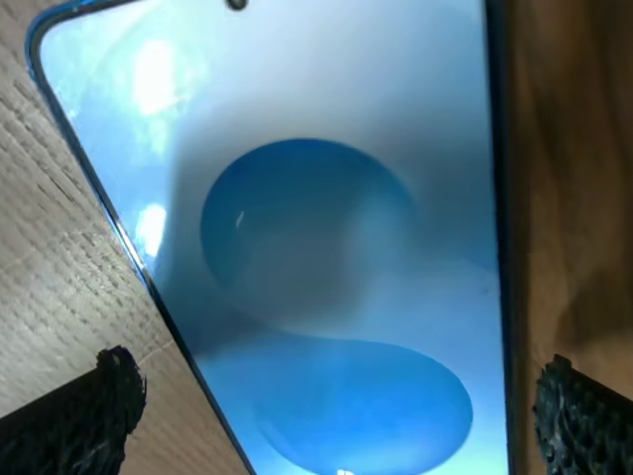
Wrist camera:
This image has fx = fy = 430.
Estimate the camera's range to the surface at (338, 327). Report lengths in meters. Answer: 0.100 m
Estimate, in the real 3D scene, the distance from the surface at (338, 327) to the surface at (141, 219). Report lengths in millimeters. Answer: 49 mm
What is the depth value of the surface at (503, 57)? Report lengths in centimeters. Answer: 7.5 cm
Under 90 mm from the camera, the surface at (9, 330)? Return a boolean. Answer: false
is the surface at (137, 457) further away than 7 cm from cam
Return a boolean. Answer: true
